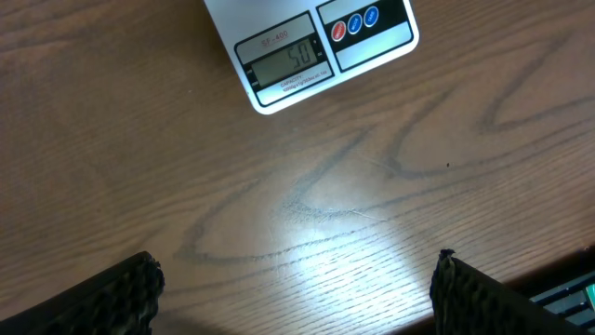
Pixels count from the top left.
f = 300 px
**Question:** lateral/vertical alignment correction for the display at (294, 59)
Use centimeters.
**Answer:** 0.4 left; 4.3 up

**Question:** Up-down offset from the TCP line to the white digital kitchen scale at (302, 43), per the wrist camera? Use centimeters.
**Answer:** 5.5 up

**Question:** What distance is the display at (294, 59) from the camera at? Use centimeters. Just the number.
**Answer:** 24.9

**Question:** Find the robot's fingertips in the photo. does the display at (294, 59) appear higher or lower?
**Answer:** higher

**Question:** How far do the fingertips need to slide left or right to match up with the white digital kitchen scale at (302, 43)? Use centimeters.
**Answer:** 0.3 right

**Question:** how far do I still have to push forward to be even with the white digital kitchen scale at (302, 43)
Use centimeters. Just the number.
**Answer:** 19.5

